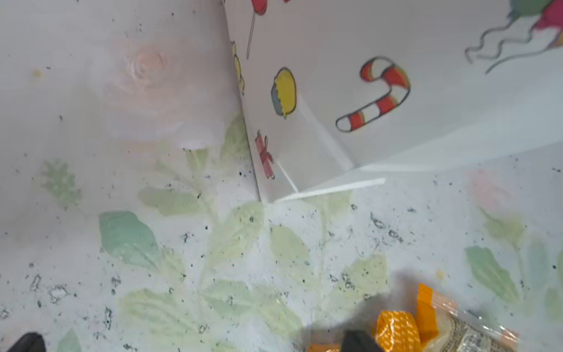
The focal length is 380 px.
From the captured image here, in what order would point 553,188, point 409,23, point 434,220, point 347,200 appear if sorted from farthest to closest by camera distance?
point 553,188, point 434,220, point 347,200, point 409,23

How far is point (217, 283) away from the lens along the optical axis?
0.270 m

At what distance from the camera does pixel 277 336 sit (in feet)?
0.919

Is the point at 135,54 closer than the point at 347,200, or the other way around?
the point at 135,54

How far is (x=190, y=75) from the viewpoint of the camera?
0.296m

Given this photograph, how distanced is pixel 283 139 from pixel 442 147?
0.287ft

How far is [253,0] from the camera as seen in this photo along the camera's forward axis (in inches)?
9.01

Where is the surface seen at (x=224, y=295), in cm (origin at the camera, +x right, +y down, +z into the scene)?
(-4.3, 7.8, 27.1)

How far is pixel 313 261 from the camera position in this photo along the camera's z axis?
11.89 inches

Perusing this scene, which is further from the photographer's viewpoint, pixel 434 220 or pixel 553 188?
pixel 553 188

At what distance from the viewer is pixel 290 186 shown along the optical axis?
0.822 feet

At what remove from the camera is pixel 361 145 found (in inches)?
7.48

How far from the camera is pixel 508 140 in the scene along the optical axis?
0.570 feet

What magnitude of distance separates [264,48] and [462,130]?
0.117m

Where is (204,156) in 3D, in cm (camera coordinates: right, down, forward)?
(-6.1, -1.4, 28.6)

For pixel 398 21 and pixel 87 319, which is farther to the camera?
pixel 87 319

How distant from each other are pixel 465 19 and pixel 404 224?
23.0 cm

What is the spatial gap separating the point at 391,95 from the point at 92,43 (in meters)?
0.231

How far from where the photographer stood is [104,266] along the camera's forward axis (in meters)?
0.243

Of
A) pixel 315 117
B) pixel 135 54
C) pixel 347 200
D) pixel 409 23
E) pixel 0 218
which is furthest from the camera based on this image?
pixel 347 200

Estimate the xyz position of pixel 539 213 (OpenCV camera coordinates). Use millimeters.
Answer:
(216, 27, 392)

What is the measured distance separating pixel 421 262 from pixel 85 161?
0.271 metres

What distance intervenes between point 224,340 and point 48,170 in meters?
0.165
